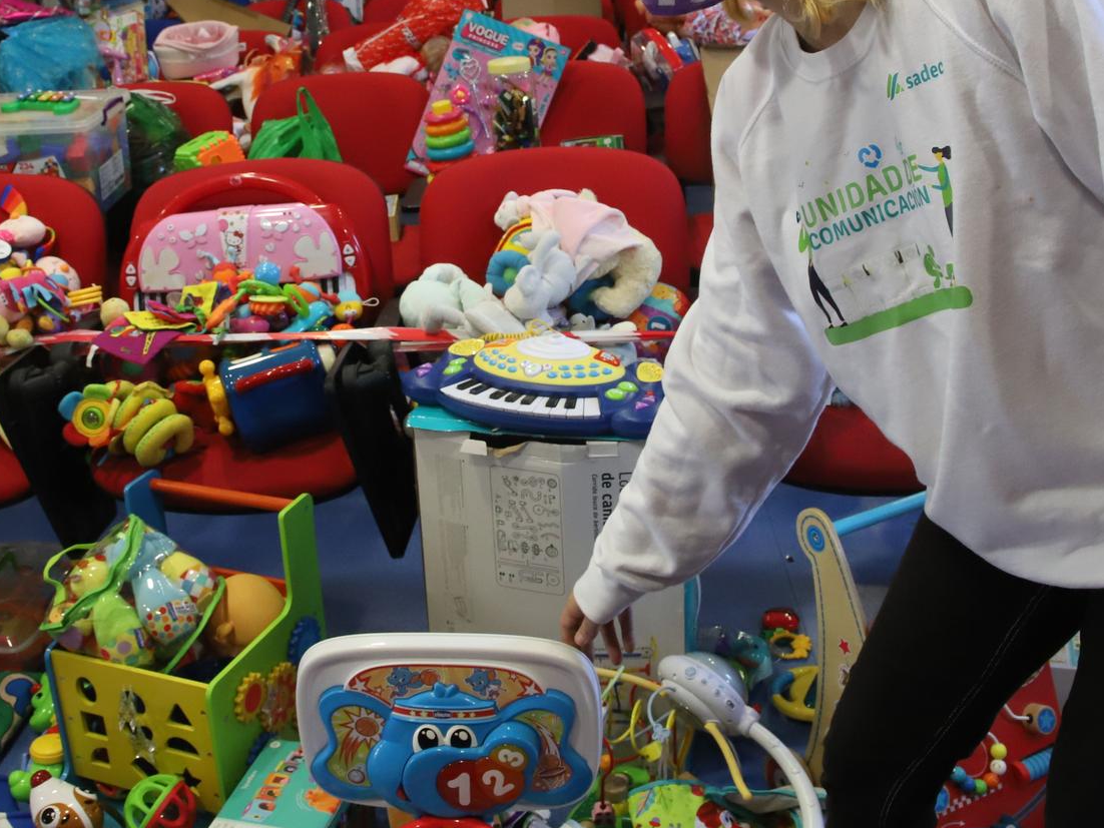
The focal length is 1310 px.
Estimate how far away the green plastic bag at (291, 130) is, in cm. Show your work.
Opposite edges: (247, 153), (341, 153)
Physical size: about 23.1 cm
Size in pixels = 341 - 247 = 94 px
Depth = focal length * physical size / size in pixels = 1310 * 23.1 / 94 = 321.9 cm
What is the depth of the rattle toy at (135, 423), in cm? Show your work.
Opposite edges: (60, 400), (194, 444)
Physical size: about 24.0 cm
Size in pixels = sqrt((194 - 60)^2 + (444 - 400)^2) = 141 px
Depth = focal length * physical size / size in pixels = 1310 * 24.0 / 141 = 223.0 cm
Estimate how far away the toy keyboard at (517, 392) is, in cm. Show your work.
Opposite edges: (402, 378), (662, 391)
Physical size: about 39.2 cm
Size in pixels = sqrt((662 - 402)^2 + (391 - 378)^2) = 260 px
Depth = focal length * physical size / size in pixels = 1310 * 39.2 / 260 = 197.5 cm
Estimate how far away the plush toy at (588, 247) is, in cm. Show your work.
Opposite edges: (487, 266), (662, 266)
Physical size: about 31.8 cm
Size in pixels = 662 - 487 = 175 px
Depth = focal length * physical size / size in pixels = 1310 * 31.8 / 175 = 238.0 cm
